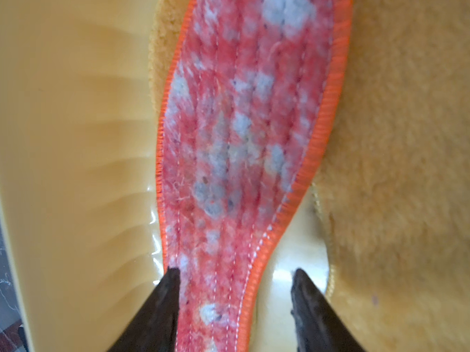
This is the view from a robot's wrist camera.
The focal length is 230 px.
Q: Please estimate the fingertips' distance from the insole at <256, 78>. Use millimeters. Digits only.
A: 75
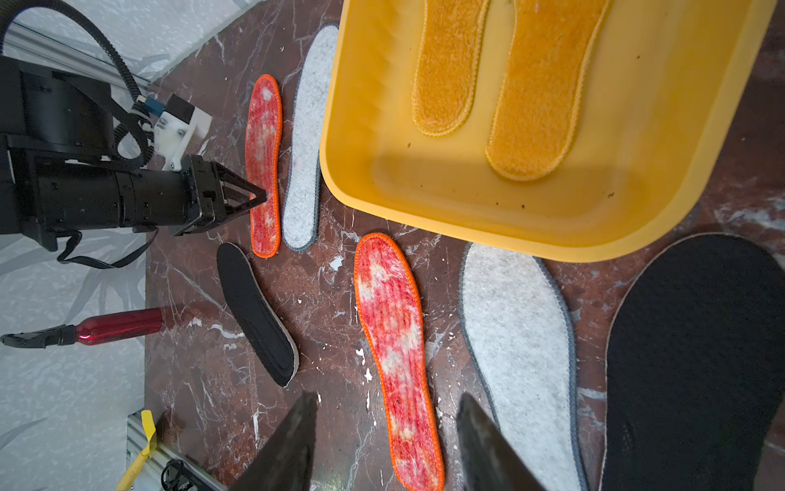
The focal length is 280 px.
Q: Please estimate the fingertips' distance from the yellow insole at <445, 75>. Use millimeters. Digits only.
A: 257
